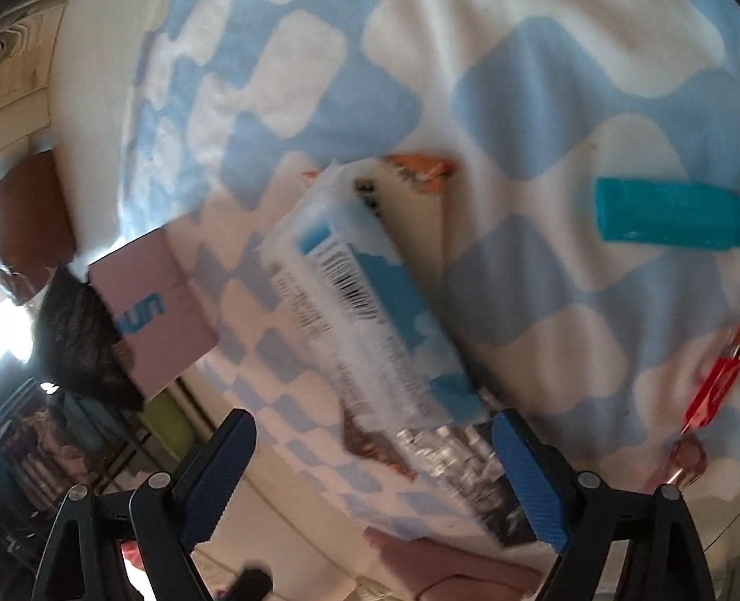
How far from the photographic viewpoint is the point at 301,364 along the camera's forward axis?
26.5 centimetres

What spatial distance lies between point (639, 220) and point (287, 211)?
179 millimetres

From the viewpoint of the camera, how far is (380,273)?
0.491ft

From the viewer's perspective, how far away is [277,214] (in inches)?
7.63

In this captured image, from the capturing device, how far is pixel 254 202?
200 mm

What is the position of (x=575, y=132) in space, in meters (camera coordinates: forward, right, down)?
(0.090, 0.075, -0.064)

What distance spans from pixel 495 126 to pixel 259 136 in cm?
13.5

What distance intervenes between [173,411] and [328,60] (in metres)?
0.91

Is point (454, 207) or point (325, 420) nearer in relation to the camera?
point (454, 207)

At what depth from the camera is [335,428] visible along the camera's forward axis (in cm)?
28.9

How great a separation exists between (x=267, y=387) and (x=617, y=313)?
0.32 meters

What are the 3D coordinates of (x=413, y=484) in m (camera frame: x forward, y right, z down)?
(0.270, 0.041, 0.174)

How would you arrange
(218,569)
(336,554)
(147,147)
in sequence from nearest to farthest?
(147,147) < (218,569) < (336,554)

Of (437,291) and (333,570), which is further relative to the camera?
(333,570)

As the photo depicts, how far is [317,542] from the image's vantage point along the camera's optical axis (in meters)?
0.82

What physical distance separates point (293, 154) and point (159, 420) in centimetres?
84.8

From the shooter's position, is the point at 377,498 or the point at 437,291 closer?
the point at 437,291

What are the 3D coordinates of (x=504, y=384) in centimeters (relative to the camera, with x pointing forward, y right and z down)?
(16.3, 7.4, 4.5)

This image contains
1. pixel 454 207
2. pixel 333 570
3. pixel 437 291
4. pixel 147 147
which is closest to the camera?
pixel 454 207

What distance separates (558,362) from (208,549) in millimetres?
928

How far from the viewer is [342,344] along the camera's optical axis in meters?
0.18

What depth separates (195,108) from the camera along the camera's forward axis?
0.611ft

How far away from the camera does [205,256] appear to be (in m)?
0.27
